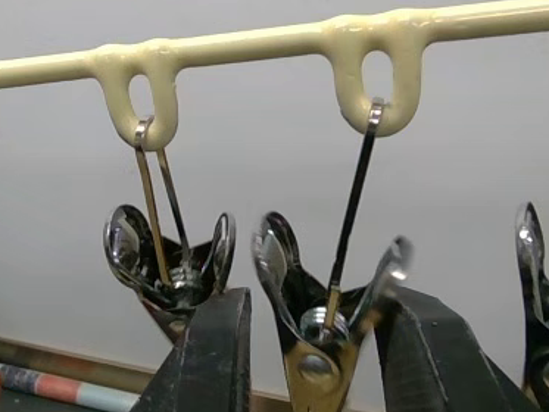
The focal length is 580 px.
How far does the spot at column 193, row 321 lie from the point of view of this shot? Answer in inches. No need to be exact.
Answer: 3
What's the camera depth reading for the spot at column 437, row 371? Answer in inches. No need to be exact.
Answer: 3
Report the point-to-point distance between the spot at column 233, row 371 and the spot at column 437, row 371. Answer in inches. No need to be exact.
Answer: 1
